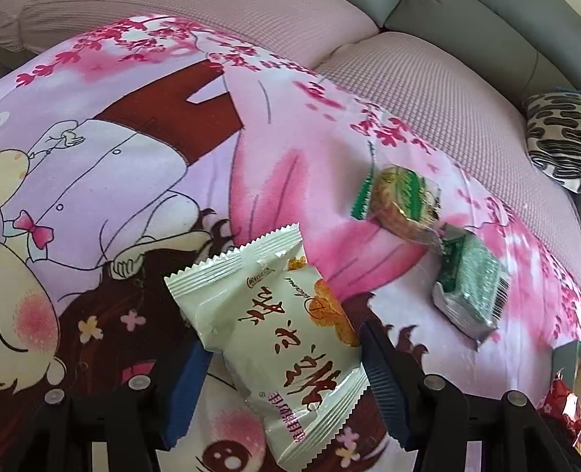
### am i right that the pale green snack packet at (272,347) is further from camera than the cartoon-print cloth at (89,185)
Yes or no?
no

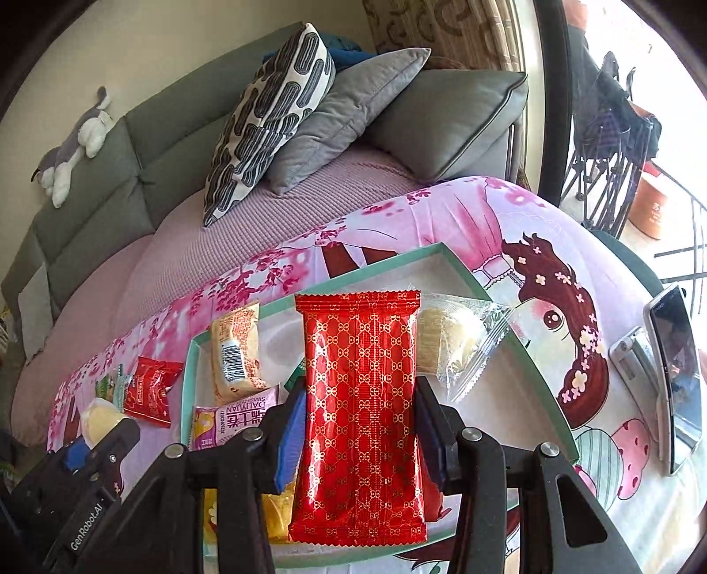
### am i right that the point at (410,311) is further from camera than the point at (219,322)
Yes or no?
no

